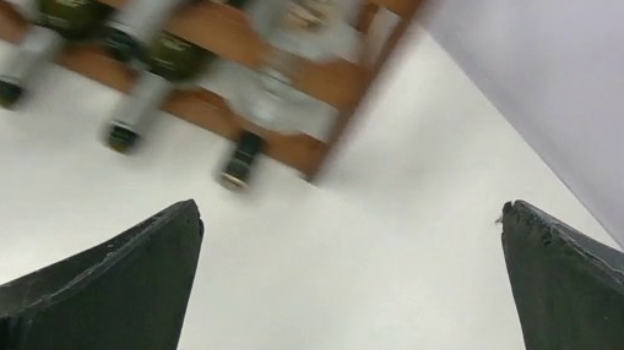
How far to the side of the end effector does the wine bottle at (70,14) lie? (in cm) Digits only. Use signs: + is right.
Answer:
-22.5
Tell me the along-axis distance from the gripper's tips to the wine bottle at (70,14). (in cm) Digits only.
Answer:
26.8
